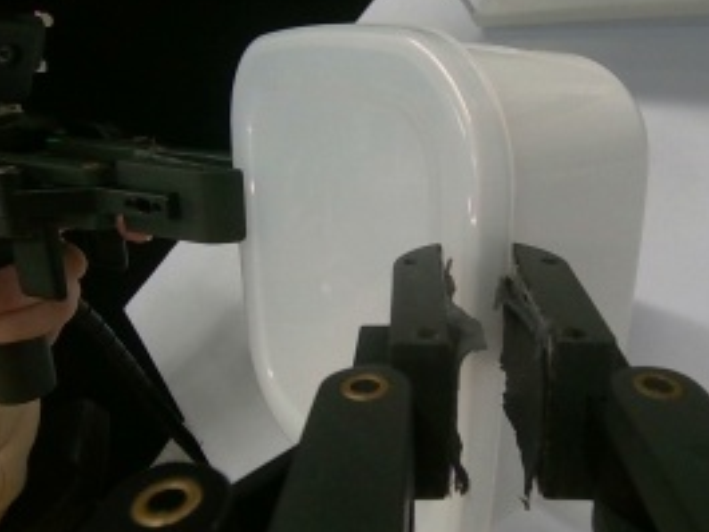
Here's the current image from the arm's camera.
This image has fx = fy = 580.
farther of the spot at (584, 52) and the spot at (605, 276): the spot at (584, 52)
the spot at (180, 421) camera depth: 34.7 cm
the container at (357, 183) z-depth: 15.7 cm
